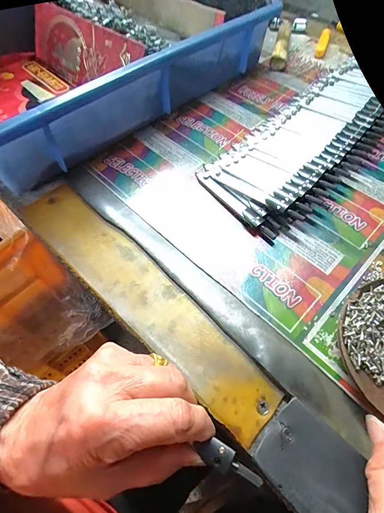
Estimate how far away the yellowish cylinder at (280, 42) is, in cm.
46.5
